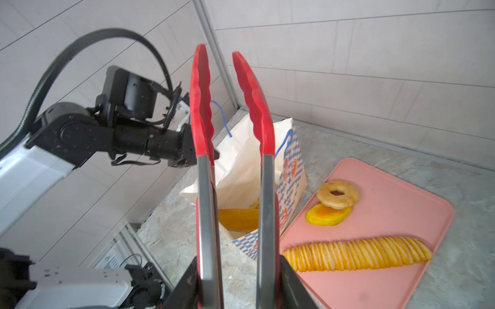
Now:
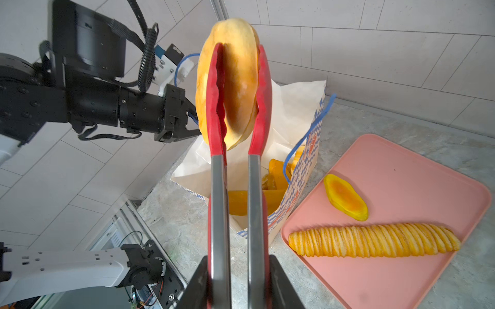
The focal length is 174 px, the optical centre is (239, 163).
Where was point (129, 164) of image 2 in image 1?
[131, 188]
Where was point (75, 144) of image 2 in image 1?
[84, 170]
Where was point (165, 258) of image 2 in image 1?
[164, 280]
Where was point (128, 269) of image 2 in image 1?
[131, 288]
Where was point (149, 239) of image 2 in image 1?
[148, 261]
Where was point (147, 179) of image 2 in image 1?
[147, 202]
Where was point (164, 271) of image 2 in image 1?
[162, 294]
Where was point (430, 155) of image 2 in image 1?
[402, 176]
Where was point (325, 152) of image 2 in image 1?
[312, 174]
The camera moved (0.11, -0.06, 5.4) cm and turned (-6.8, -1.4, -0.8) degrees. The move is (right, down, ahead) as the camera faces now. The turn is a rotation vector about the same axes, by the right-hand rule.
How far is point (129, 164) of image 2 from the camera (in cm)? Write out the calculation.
Same point in image 1: (131, 188)
Lens distortion: small
Corrected for the turn = (131, 188) rotated by (6.8, 1.4, 0.8) degrees = (138, 166)
Shift in x = 138 − 129 = 9 px, too small to triangulate
Estimated depth ≈ 64.8 cm
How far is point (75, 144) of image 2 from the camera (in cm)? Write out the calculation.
Same point in image 1: (84, 170)
Lens distortion: small
Corrected for the turn = (84, 170) rotated by (6.8, 1.4, 0.8) degrees = (91, 147)
Shift in x = 91 − 75 = 16 px
Pixels from centre = 91 − 239 = -148 px
Depth = (focal length × move right − pixels from centre × move ahead) / shift = (174 × 0.11 − (-148) × 5.4) / 16 = (19.14 − (-799.2)) / 16 = 818.34 / 16 = 51.1 cm
